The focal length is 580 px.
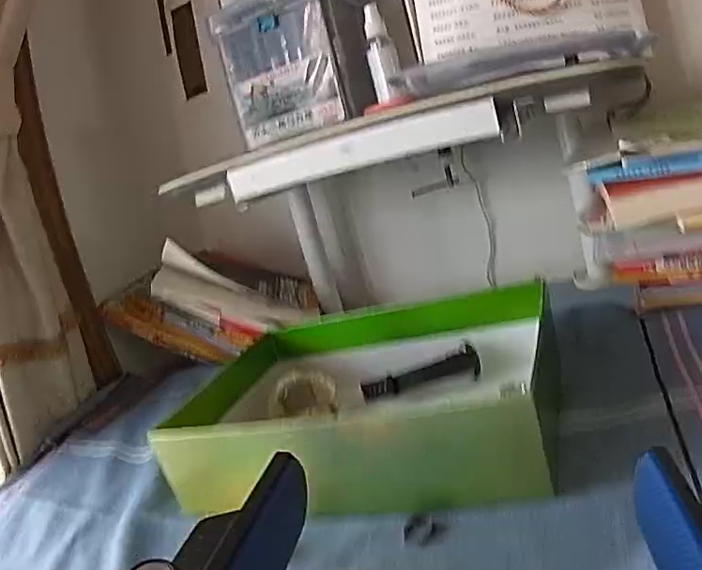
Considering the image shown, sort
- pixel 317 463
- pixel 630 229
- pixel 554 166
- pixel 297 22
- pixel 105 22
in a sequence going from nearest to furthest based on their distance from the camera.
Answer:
1. pixel 317 463
2. pixel 630 229
3. pixel 297 22
4. pixel 554 166
5. pixel 105 22

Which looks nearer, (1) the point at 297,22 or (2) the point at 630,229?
(2) the point at 630,229

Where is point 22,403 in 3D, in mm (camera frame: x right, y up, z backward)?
(-412, -135, -617)

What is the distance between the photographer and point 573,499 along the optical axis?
0.30 metres

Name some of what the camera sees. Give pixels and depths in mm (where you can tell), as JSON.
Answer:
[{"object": "small dark ring", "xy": [424, 524]}, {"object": "pale bangle", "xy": [308, 395]}, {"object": "green box", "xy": [369, 453], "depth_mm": 329}, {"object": "black watch", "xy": [420, 377], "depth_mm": 486}]

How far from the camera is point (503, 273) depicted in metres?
0.75

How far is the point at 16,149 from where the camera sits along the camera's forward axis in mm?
623

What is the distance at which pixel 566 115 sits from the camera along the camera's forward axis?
0.59m

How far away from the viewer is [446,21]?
1.868 ft

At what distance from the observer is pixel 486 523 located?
0.998ft

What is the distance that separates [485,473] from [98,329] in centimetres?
61.5

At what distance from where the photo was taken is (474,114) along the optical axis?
1.388 feet

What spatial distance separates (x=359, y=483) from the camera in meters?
0.34

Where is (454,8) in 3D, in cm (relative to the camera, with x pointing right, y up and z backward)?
(9.8, 29.5, -56.0)

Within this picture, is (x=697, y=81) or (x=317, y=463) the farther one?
(x=697, y=81)

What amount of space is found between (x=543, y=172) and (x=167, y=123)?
0.56m

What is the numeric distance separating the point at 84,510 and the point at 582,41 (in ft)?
1.96

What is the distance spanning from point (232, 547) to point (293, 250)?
0.76 metres
